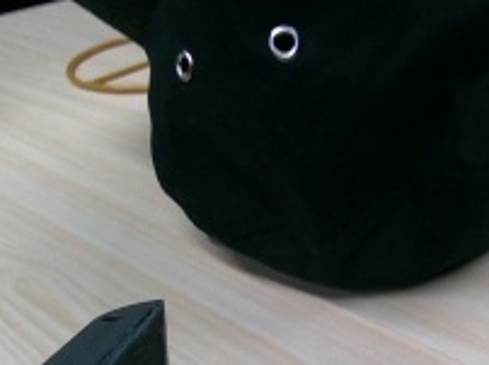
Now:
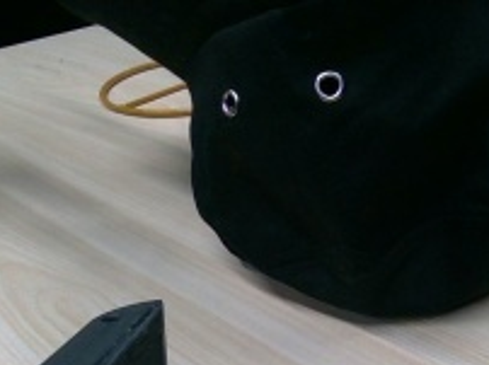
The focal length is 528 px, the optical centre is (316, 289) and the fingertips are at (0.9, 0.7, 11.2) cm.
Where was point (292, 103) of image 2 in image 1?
[246, 63]
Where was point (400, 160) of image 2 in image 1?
[362, 124]
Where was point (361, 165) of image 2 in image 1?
[322, 130]
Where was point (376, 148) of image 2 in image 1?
[336, 112]
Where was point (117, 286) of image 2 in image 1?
[80, 265]
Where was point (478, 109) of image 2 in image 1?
[443, 71]
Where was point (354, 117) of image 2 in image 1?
[312, 77]
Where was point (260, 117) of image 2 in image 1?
[215, 79]
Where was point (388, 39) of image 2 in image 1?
out of view
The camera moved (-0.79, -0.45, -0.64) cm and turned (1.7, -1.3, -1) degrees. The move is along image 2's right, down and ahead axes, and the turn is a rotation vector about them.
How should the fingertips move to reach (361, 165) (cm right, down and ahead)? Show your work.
Same point in image 1: (322, 130)
Lens distortion: small
Without the rotation = (322, 130) rotated by (-1.7, 1.3, 1) degrees = (337, 147)
Disparity in x = 337 - 361 = -24 px
Pixels from centre = 337 - 316 = 21 px
Depth = (focal length * move right - pixels from centre * move ahead) / disparity = (528 * (-0.79) - 21 * (-0.64)) / (-24) = (-417.12 - (-13.44)) / (-24) = -403.68 / (-24) = 16.8 cm
Right of the camera = (x - centre x) * depth / focal length = (361 - 316) * 16.8 / 528 = 1.4 cm
Down from the camera = (y - centre y) * depth / focal length = (165 - 289) * 16.8 / 528 = -3.9 cm
Offset = (right, down, depth) - fingertips = (1.4, -3.9, 16.8) - (0.9, 0.7, 11.2) = (0.5, -4.6, 5.6) cm
Would the fingertips close on that exact spot? no
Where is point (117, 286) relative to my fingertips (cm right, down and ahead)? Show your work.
Same point in image 1: (80, 265)
Lens distortion: small
Without the rotation = (80, 265) rotated by (-1.7, 1.3, 1) degrees = (95, 277)
Disparity in x = 95 - 117 = -22 px
Pixels from centre = 95 - 316 = -221 px
Depth = (focal length * move right - pixels from centre * move ahead) / disparity = (528 * (-0.79) - (-221) * (-0.64)) / (-22) = (-417.12 - 141.44) / (-22) = -558.56 / (-22) = 25.4 cm
Right of the camera = (x - centre x) * depth / focal length = (117 - 316) * 25.4 / 528 = -9.6 cm
Down from the camera = (y - centre y) * depth / focal length = (286 - 289) * 25.4 / 528 = -0.1 cm
Offset = (right, down, depth) - fingertips = (-9.6, -0.1, 25.4) - (0.9, 0.7, 11.2) = (-10.5, -0.8, 14.2) cm
Would the fingertips close on that exact spot? no
